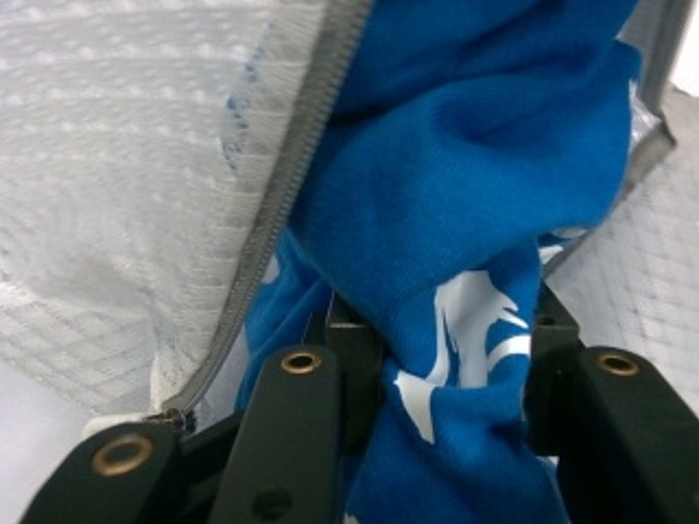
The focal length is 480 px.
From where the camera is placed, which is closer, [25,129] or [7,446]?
[7,446]

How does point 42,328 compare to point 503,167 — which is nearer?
point 503,167

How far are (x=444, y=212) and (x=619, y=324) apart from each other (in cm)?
11.6

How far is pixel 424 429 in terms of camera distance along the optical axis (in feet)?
0.235

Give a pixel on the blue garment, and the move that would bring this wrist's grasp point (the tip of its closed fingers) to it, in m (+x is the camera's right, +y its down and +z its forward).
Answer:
[468, 197], offset (-0.001, -0.017, -0.046)

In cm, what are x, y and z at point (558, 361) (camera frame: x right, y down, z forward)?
(3.4, 1.6, 7.5)

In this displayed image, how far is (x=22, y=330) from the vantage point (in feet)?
0.533

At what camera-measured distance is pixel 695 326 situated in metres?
0.147

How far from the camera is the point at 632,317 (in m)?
0.150

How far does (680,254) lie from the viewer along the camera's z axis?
0.150 m

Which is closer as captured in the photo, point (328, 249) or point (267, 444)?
point (267, 444)

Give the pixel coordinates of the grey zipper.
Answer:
[271,230]

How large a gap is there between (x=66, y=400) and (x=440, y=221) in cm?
14.8

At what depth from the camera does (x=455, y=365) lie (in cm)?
7.9

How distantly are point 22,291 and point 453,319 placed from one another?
153 mm

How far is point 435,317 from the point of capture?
0.078 meters

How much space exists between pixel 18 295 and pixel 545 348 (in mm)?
168

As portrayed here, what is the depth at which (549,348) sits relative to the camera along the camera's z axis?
74 millimetres

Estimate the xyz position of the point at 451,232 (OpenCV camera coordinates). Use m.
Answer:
(0.015, -0.004, 0.067)
